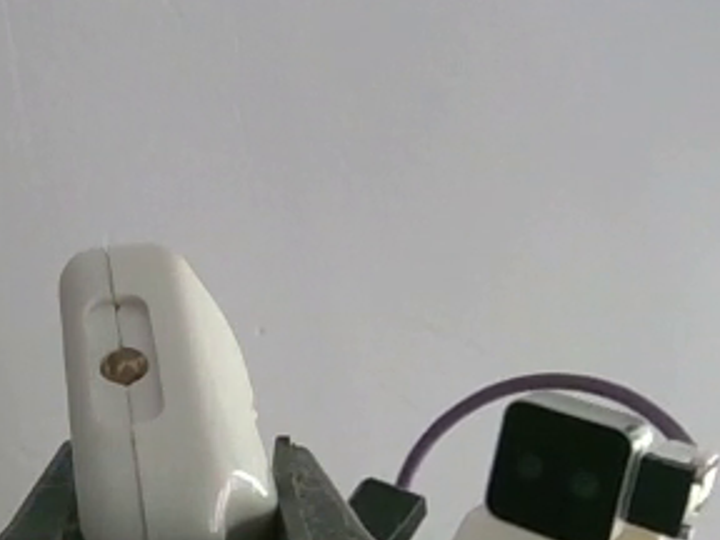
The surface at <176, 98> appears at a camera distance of 71.0 centimeters.
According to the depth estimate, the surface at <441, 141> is 76.5 centimeters from the camera.
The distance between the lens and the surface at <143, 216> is 70.6 centimeters.
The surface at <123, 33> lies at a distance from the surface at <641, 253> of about 39.7 centimeters.
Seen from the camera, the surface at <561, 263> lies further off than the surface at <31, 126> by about 11.4 centimeters.
